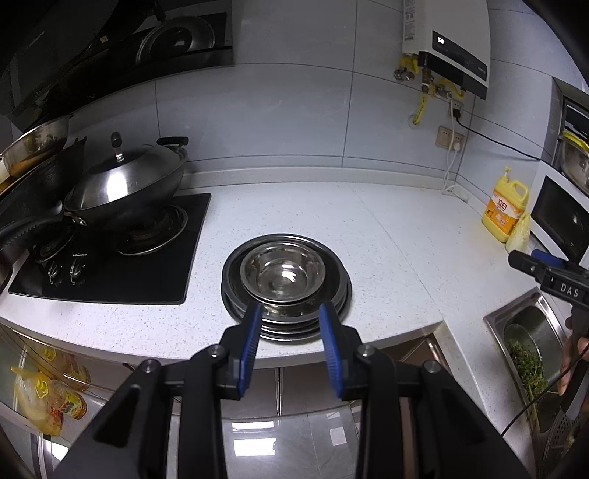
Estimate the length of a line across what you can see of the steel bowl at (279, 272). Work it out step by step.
True size ≈ 12.8 cm
Edge pixels: (240, 274), (325, 270)
Apparent size = √((325 − 240)² + (274 − 270)²) = 85 px
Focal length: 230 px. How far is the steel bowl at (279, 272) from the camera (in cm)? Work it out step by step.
Distance from the camera = focal length × true size / apparent size = 230 × 12.8 / 85 = 34.6 cm
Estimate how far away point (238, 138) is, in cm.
60.3
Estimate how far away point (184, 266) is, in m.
0.388
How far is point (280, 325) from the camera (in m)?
0.280
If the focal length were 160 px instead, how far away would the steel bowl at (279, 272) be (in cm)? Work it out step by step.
Distance from the camera = focal length × true size / apparent size = 160 × 12.8 / 85 = 24.1 cm
